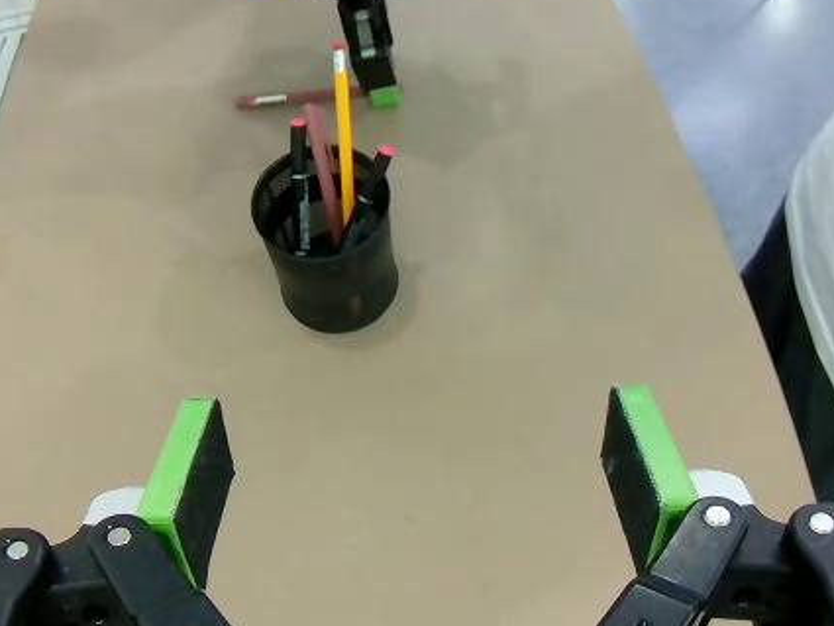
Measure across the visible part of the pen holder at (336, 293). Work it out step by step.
Actual span ≈ 9.9 cm
Edges: (318, 182), (333, 333)
Span in the image = √((333 − 318)² + (333 − 182)²) = 152 px
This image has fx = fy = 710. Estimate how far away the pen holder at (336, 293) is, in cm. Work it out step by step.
Depth = focal length × actual span ÷ span in the image = 710 × 9.9 ÷ 152 = 46.2 cm
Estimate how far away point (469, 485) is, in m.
0.409
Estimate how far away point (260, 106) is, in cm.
59.1
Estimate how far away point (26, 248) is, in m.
0.517
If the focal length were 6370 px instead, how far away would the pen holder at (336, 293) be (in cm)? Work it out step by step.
Depth = focal length × actual span ÷ span in the image = 6370 × 9.9 ÷ 152 = 414.9 cm
